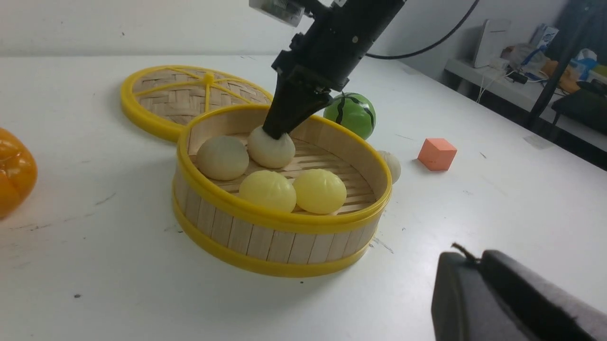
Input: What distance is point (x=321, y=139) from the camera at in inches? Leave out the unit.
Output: 21.2
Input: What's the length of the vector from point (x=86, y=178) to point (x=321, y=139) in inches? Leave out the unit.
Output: 10.5
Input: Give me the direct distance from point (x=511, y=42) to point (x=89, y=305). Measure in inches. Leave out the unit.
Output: 62.2
